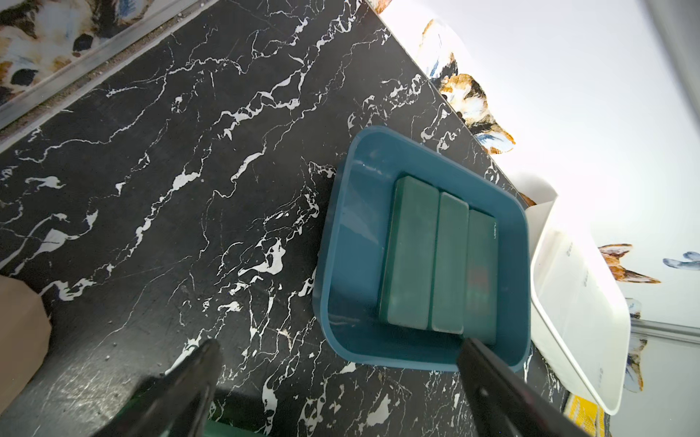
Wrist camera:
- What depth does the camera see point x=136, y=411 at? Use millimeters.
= 59
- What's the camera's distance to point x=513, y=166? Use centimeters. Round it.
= 54
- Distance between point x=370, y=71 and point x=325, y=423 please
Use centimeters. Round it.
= 47
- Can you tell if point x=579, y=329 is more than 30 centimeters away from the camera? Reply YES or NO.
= YES
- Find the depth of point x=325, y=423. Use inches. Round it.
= 11
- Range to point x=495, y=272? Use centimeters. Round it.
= 41
